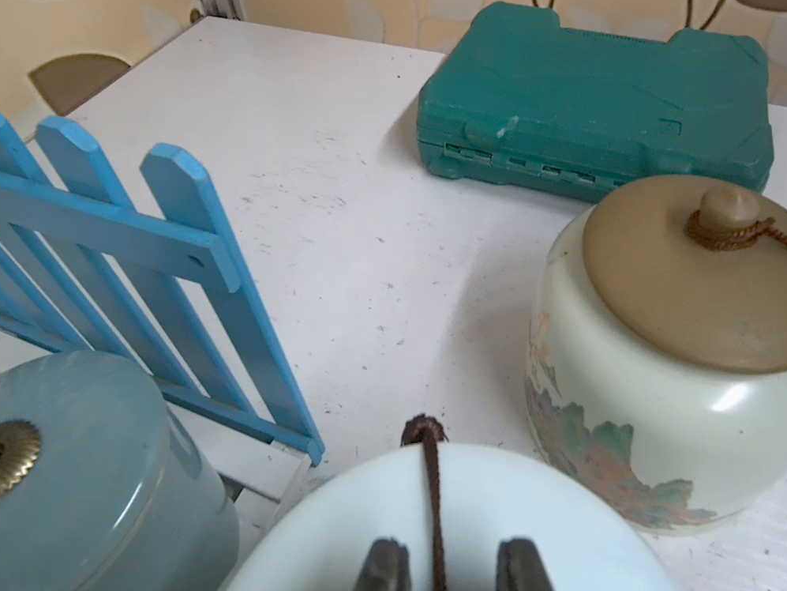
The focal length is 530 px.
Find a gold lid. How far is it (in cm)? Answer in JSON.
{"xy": [747, 310], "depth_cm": 18.4}
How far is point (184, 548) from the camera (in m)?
0.17
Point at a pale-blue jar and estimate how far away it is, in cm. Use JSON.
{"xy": [79, 573], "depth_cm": 14.0}
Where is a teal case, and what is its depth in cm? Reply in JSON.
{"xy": [552, 108], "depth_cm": 36.8}
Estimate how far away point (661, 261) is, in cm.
19.8
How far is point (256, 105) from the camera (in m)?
0.47
